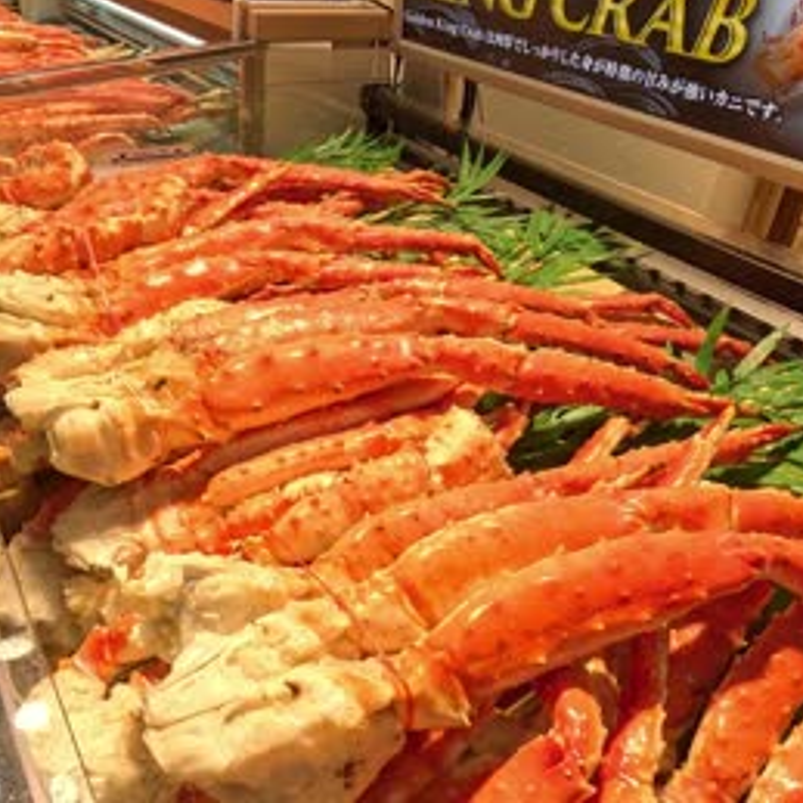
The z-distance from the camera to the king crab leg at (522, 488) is 79.1cm.
